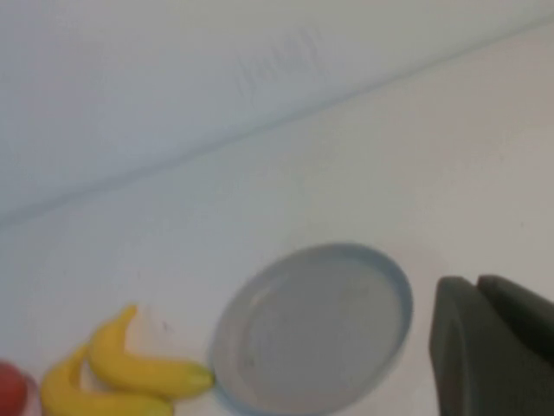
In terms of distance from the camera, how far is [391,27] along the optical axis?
32.33 inches

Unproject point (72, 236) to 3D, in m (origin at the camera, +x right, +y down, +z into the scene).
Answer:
(-0.340, 0.028, 0.886)

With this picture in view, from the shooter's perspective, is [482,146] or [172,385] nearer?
[172,385]

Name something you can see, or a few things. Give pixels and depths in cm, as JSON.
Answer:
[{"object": "bananas", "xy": [147, 373], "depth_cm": 51.2}, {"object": "grey-blue plate", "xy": [316, 325], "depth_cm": 53.5}]

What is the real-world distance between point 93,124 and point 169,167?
5.66 inches

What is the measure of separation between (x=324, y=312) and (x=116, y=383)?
218 millimetres

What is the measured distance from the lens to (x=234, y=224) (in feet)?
2.486

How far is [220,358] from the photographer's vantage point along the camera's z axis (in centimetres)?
51.3

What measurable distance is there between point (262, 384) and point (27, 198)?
69.7cm

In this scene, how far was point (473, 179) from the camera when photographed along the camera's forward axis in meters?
0.599

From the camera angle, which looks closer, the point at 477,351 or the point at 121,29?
the point at 477,351

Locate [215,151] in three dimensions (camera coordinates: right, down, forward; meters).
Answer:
(-0.108, -0.124, 0.955)

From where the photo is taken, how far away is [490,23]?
82.5 centimetres

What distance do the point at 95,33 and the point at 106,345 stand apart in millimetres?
493

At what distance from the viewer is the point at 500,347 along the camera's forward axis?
85 millimetres

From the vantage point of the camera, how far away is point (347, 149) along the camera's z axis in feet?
2.531

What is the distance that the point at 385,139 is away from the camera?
75.0 centimetres
